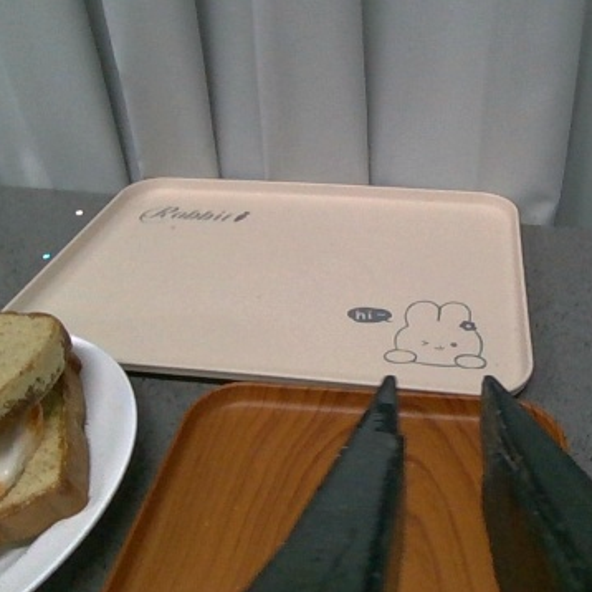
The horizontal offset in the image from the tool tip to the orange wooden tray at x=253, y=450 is 7.5 centimeters to the left.
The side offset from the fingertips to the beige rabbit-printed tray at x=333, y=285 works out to 3.8 centimeters to the left.
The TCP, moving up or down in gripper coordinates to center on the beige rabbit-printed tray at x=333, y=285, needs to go 21.5 centimeters down.
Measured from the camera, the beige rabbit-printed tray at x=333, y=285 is 51.4 centimeters away.
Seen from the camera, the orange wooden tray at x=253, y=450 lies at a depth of 37.4 centimeters.
